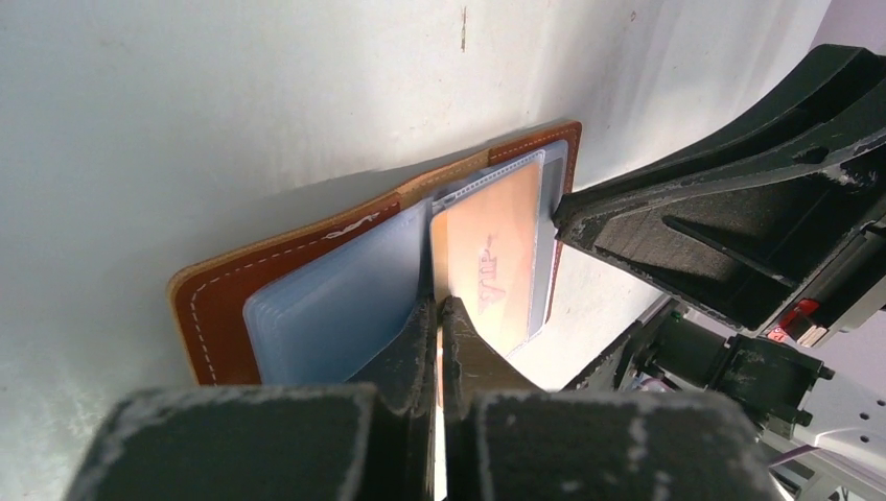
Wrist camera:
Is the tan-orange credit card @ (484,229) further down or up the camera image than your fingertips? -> The tan-orange credit card @ (484,229) is further up in the camera image.
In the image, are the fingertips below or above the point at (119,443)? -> The fingertips appear above the point at (119,443) in the image.
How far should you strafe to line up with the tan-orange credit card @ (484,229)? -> Something like 1.5 centimeters to the right.
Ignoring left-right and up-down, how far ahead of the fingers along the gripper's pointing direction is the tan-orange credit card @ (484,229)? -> 2.1 centimeters.
